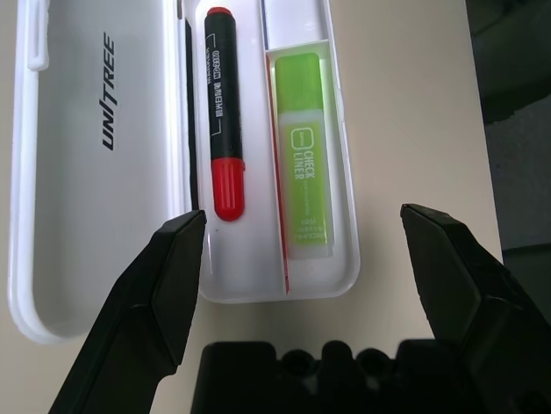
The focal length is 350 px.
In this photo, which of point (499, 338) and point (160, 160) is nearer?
point (499, 338)

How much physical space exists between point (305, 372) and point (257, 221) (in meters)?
0.126

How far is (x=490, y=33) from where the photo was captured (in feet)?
1.146

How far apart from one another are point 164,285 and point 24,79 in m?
0.081

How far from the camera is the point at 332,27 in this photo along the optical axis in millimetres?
202

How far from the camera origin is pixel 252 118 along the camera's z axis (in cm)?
19.6

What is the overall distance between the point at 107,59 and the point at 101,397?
13.7 centimetres

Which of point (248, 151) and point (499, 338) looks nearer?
point (499, 338)

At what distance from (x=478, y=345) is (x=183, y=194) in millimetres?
150

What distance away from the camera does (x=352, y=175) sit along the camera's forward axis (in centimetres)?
18.4

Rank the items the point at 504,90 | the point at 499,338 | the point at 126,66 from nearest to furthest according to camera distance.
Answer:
1. the point at 499,338
2. the point at 126,66
3. the point at 504,90

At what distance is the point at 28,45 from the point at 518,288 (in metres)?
0.150

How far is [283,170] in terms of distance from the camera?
18.1 cm

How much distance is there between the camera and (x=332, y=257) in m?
0.177

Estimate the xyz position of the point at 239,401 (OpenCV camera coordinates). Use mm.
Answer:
(-6, 31, 56)

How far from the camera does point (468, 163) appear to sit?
0.175m

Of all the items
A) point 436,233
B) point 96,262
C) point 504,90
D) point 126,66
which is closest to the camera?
point 436,233

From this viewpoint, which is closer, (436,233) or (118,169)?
(436,233)

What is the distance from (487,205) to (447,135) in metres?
0.041

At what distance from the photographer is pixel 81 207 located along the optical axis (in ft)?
0.412

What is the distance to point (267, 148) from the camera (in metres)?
0.192

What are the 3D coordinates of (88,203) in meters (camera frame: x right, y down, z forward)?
(-0.070, -0.001, 0.130)

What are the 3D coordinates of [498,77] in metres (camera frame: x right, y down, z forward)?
(0.223, -0.129, 0.340)
